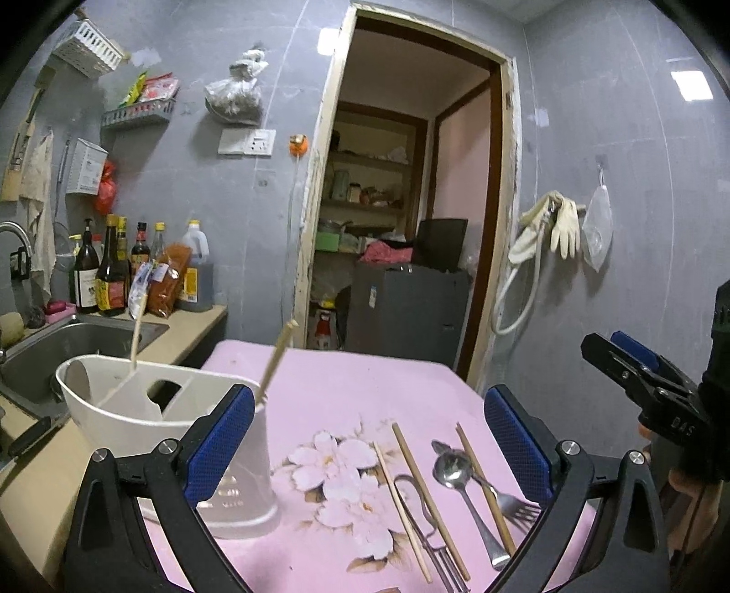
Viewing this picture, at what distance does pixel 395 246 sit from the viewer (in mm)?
2007

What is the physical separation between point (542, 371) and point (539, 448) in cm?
100.8

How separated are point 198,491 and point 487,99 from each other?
1.838 meters

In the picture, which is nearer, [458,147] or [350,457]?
[350,457]

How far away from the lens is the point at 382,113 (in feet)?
6.069

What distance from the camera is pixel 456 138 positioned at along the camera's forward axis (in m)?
1.582

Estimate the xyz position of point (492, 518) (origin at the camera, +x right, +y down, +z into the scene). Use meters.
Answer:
(0.123, 0.207, 0.196)

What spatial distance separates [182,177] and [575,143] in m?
1.340

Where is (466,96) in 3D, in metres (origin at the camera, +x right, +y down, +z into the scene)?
(0.651, -1.389, 1.364)

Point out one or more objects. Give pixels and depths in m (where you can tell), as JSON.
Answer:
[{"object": "pink floral tablecloth", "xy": [365, 379], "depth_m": 0.467}, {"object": "sink", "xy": [55, 351]}, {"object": "white utensil holder", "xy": [151, 411], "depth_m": 0.180}]

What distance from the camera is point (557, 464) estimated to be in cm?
5.6

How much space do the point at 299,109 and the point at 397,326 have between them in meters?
1.022

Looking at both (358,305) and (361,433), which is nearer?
(361,433)

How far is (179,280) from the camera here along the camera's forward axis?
0.630m

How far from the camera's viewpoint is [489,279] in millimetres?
1026

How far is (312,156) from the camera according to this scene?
74.6 cm

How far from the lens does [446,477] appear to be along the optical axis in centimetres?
25.1

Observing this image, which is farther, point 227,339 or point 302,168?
point 227,339
